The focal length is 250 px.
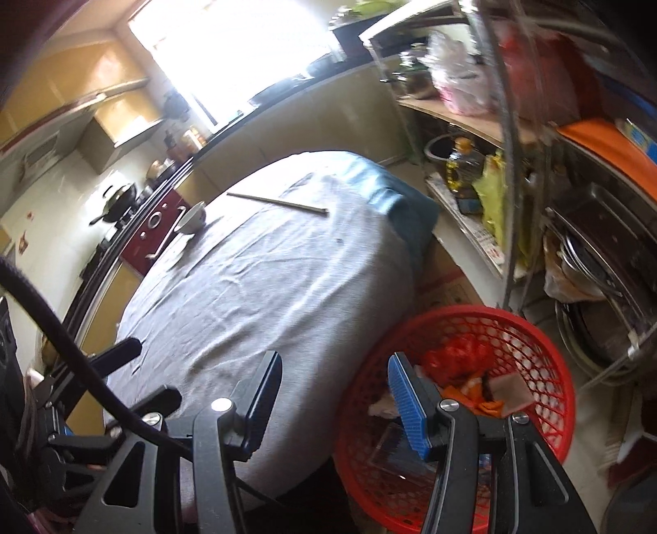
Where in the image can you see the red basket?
(550, 357)

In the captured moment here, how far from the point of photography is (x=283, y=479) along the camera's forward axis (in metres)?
0.184

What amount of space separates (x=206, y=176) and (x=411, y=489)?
6.136ft

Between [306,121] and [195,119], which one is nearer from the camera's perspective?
[306,121]

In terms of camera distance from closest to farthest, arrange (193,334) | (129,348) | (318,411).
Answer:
(129,348), (318,411), (193,334)

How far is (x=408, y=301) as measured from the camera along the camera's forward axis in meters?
0.273

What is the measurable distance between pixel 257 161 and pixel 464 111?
136.6 cm

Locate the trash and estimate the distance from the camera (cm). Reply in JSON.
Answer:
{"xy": [459, 361], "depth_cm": 23.9}

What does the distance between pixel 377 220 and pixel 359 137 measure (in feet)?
4.554

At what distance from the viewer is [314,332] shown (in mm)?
244

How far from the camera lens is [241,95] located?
5.062ft

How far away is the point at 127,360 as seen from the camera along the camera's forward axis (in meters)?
0.151

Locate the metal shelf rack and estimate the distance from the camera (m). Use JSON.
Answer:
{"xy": [508, 172], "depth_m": 0.342}

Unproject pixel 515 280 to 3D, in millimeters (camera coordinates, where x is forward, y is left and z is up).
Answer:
(553, -494, 24)

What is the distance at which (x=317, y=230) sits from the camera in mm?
357

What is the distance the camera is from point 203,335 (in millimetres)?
342

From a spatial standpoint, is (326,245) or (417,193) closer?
(326,245)

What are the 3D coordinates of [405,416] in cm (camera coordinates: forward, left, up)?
(8.8, -2.9, -5.0)

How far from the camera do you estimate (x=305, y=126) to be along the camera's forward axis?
1300 mm

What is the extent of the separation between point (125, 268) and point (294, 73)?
1.551 meters
